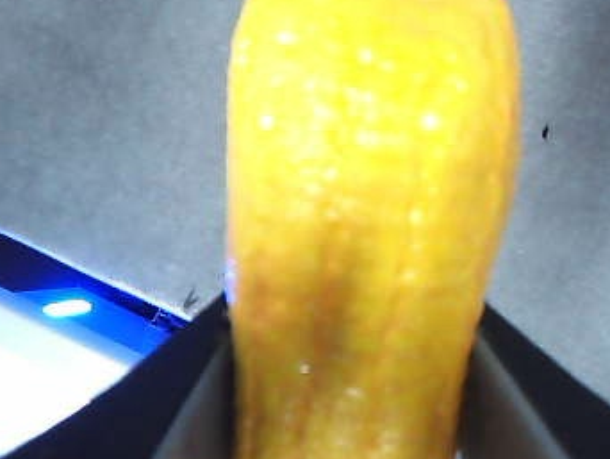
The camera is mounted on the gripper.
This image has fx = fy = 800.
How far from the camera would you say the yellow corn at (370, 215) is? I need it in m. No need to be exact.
0.10 m
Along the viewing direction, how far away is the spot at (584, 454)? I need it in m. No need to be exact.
0.08 m
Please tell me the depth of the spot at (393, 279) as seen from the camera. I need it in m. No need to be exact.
0.10 m
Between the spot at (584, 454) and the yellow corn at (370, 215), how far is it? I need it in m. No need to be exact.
0.03 m
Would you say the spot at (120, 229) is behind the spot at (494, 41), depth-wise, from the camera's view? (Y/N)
Y
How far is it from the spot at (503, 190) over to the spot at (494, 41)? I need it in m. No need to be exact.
0.02 m
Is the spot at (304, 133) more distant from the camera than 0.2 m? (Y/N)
N
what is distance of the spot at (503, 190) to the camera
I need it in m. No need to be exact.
0.10 m
